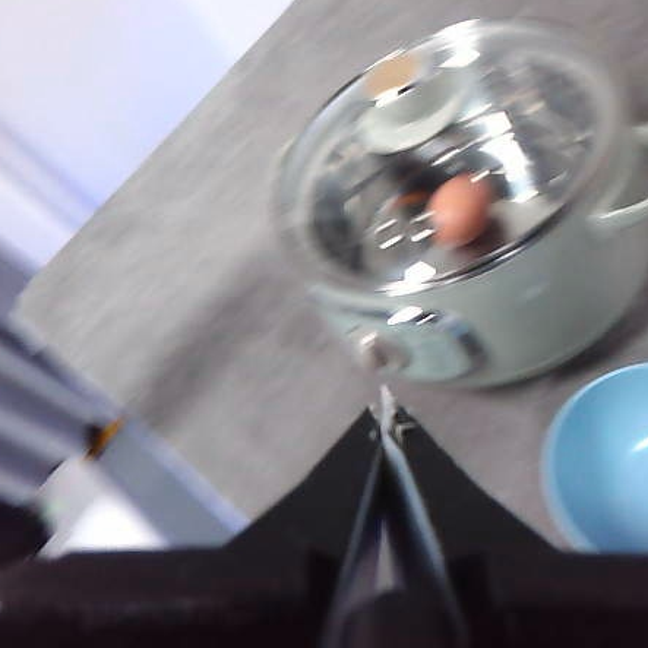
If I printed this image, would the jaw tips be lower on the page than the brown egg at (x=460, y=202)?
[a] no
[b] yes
b
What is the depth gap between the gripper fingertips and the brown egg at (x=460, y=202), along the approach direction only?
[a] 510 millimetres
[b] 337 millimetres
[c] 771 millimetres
b
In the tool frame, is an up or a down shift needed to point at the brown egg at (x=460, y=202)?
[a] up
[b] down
b
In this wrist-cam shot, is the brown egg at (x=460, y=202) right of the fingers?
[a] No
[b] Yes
b
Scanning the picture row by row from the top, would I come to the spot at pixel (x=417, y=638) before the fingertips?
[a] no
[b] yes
a
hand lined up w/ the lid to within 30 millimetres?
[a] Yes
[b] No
b
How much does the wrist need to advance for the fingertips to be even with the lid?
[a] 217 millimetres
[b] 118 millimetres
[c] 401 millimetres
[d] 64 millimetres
c
